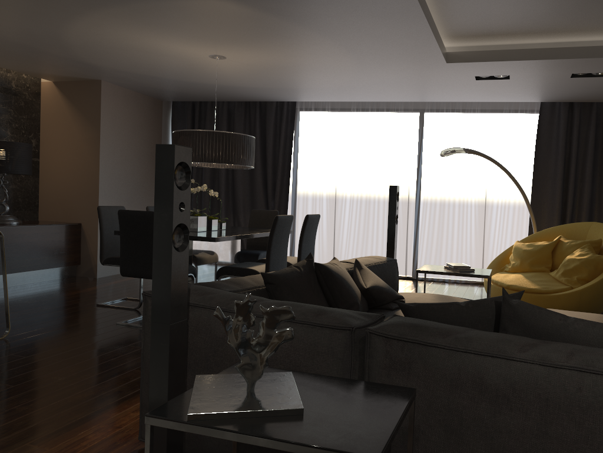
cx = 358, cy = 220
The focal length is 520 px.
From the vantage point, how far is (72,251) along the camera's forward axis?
654 centimetres

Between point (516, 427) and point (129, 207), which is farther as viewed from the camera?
point (129, 207)

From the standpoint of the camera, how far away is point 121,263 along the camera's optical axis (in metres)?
4.32

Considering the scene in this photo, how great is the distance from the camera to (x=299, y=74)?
579 centimetres

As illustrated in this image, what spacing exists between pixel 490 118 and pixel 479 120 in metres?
0.15

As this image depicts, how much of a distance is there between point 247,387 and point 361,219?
630cm

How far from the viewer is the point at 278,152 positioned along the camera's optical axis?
25.7 feet

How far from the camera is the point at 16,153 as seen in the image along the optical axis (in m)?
5.83

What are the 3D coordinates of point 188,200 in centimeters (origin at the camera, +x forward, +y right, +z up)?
(174, -57, 7)

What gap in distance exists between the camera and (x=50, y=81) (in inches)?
265

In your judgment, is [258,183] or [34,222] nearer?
[34,222]

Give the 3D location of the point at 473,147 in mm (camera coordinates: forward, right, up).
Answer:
(7331, 1632, 1040)

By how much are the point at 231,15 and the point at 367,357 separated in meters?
3.18

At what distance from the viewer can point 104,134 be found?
21.7 feet

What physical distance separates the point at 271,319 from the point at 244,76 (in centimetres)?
507

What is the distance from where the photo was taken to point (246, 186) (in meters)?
7.90

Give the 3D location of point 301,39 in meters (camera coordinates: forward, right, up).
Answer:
(4.51, -0.50, 1.58)

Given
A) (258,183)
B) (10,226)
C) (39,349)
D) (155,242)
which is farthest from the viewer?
(258,183)

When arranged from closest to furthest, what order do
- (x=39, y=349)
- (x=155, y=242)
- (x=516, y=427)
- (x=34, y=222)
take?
1. (x=516, y=427)
2. (x=155, y=242)
3. (x=39, y=349)
4. (x=34, y=222)

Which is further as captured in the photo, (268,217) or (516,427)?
(268,217)

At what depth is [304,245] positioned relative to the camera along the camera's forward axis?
17.2ft

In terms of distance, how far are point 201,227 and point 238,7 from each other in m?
2.09

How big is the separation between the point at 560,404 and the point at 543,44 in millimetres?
4261
